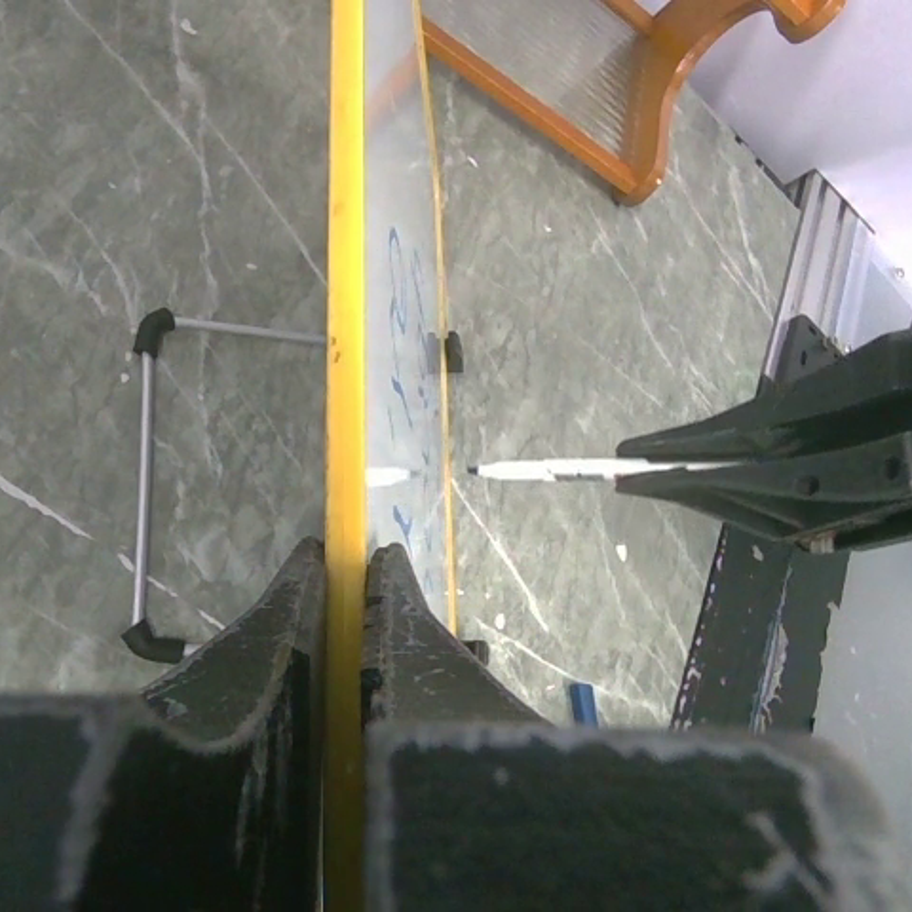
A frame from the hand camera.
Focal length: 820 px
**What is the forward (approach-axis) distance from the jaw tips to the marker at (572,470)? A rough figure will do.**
Around 15 cm forward.

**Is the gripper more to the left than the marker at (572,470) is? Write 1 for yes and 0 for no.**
1

